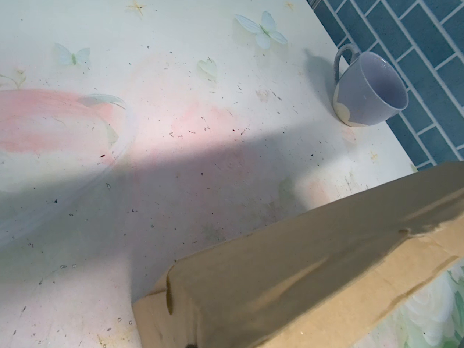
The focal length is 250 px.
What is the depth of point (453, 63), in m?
0.490
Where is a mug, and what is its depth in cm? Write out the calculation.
Position in the image: (371, 98)
Edges: (335, 84), (404, 86)
Span in pixels = √((404 - 335)² + (86 - 84)²) = 69 px
Actual span ≈ 12.5 cm
Depth = focal length · actual span / span in pixels = 250 · 12.5 / 69 = 45.3 cm
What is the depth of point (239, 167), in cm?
35.3
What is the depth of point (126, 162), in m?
0.293
